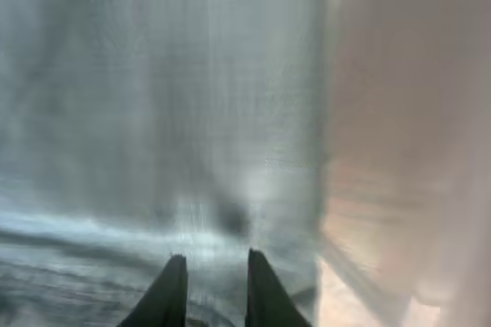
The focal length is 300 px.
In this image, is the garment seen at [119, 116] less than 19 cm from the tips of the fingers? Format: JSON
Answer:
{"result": true}
